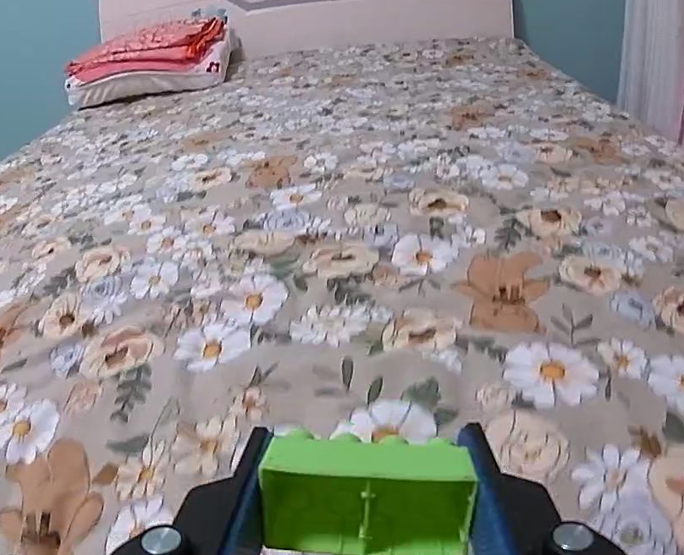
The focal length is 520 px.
The pillow at (x=157, y=58) from the green toy brick at (x=366, y=511), distance?
[1] 2817 mm [2] 1903 mm
2
The spot at pixel (x=300, y=321) from the bed at (x=372, y=236), distance?
[1] 187 mm [2] 330 mm
1
The spot at pixel (x=519, y=63) from the spot at pixel (x=431, y=141), distance?
[1] 265 mm [2] 927 mm [3] 611 mm [4] 403 mm
2
